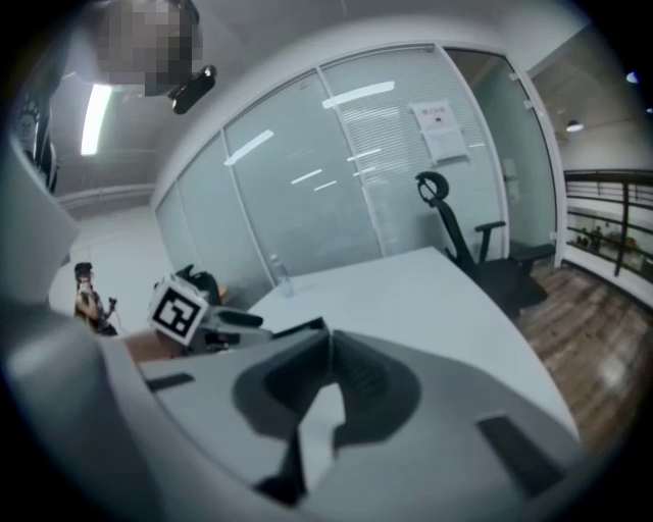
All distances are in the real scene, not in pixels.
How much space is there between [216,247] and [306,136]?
152.5cm

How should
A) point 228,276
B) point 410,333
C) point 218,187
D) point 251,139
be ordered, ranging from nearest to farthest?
point 410,333
point 251,139
point 218,187
point 228,276

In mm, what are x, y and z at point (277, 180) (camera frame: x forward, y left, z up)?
(1168, 446, 645)

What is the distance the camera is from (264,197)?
1.238 metres

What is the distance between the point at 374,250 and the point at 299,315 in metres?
0.795

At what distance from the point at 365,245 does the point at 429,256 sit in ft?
1.748

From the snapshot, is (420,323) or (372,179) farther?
(372,179)

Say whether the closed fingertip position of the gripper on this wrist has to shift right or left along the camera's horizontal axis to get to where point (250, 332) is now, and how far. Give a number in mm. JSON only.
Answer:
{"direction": "left", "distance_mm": 117}

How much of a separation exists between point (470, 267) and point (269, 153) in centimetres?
160.1

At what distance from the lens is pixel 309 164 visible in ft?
3.505

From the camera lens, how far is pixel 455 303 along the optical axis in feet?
1.121

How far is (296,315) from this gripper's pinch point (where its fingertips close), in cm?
51.6

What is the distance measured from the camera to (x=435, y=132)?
2.537 ft

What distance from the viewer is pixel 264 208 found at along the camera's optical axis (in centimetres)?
127.1

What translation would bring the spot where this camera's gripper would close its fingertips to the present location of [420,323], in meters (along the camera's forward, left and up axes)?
(0.230, -0.235, -0.114)

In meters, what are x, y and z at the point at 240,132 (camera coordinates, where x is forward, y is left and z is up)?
(1.101, 0.867, 1.214)

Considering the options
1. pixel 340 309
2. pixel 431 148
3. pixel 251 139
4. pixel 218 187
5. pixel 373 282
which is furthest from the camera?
pixel 218 187

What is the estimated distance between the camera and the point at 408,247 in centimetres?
108.0

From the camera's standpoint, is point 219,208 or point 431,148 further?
point 219,208

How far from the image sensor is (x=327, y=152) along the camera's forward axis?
1.011 m

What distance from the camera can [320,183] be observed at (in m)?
1.093

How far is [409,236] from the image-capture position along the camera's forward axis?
1.056 m

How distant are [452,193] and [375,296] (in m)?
1.003

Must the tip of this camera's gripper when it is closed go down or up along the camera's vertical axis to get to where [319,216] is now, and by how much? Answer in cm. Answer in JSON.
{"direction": "up", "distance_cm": 37.6}

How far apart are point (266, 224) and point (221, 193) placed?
67.4 centimetres

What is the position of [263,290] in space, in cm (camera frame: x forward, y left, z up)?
(156.2, 72.0, -35.1)

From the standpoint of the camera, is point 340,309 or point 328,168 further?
point 328,168
